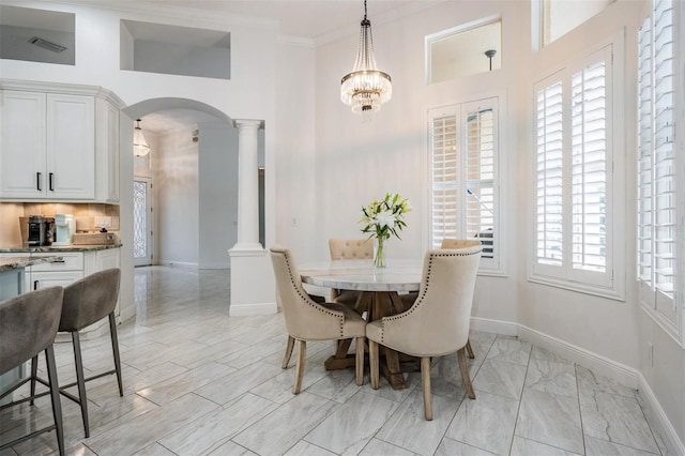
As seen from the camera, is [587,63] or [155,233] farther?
[155,233]

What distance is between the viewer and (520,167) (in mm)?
3377

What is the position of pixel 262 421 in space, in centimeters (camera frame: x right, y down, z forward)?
(-46, 112, 199)

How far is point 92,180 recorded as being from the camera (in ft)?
11.9

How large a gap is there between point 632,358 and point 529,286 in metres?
0.98

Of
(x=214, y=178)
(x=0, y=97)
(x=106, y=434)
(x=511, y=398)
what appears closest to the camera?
(x=106, y=434)

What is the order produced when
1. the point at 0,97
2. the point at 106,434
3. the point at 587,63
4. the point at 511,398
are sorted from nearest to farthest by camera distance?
the point at 106,434
the point at 511,398
the point at 587,63
the point at 0,97

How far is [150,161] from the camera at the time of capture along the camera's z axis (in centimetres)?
936

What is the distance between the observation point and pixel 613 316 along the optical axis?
99.3 inches

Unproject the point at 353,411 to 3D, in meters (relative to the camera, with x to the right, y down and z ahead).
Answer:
(0.07, 1.11, 2.08)

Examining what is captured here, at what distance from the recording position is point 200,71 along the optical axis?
18.6 feet

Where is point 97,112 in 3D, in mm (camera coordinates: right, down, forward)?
(-2596, -1221, 3635)

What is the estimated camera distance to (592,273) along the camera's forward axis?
2.65 meters

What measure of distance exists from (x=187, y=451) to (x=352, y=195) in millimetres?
3395

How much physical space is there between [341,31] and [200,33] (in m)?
1.81

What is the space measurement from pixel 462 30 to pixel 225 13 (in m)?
2.84

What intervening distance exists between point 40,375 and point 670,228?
4.26 metres

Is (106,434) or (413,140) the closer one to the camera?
(106,434)

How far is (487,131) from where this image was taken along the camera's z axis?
356 centimetres

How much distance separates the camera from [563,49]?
114 inches

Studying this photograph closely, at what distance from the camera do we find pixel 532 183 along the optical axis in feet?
10.5

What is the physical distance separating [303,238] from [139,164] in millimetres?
6655

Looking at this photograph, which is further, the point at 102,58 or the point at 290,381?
the point at 102,58
